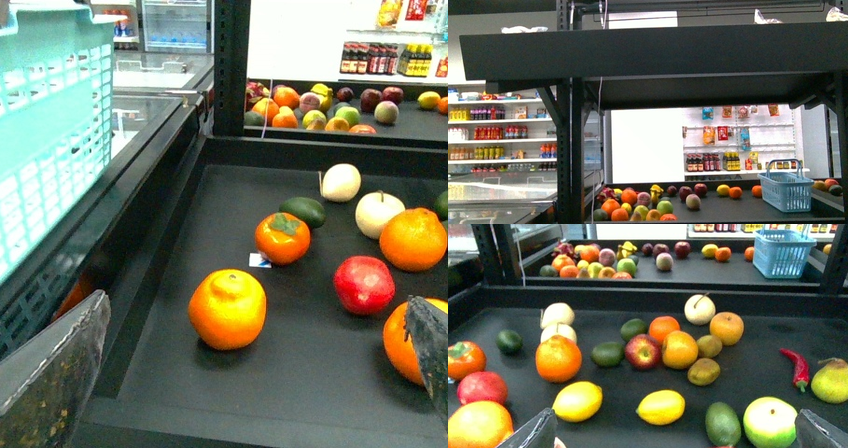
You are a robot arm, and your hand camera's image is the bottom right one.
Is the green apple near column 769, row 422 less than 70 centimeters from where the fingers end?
Yes.
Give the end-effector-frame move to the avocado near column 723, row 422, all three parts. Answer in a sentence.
I'd say 11.3 centimeters right, 26.9 centimeters down and 28.7 centimeters forward.
